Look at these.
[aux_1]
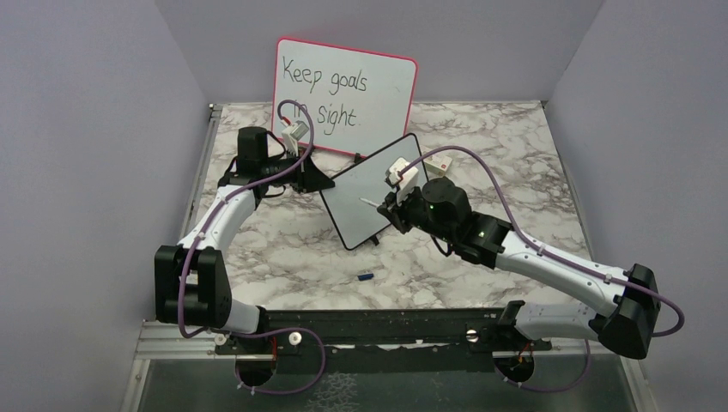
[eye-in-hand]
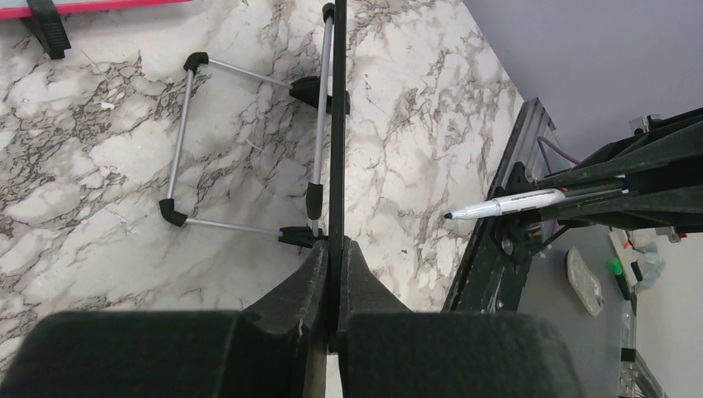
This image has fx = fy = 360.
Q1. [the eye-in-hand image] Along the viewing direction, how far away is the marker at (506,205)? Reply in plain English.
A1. I'd estimate 7.9 inches.

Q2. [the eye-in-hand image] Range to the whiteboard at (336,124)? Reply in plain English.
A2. Depth: 5.7 inches.

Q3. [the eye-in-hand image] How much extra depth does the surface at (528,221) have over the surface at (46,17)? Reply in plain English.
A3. It's 14.7 inches deeper.

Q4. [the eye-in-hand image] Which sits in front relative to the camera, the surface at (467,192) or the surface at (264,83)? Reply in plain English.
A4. The surface at (264,83) is nearer the lens.

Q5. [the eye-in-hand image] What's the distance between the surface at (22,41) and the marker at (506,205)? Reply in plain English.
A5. Just about 13.4 inches.

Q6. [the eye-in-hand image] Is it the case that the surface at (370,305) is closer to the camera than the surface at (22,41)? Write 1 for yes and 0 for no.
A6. 1

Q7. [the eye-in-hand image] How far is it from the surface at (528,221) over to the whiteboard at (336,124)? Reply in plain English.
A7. Somewhere around 21.9 inches.

